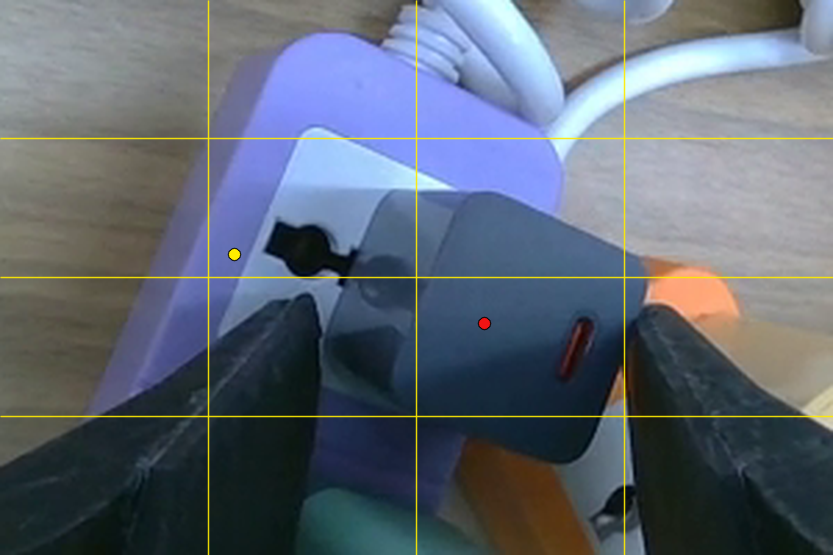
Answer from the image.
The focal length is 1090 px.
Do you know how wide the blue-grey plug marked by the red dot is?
About 3.8 cm

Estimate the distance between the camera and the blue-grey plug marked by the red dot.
About 13.1 cm

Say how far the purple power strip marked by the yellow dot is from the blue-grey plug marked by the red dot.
About 3.8 cm

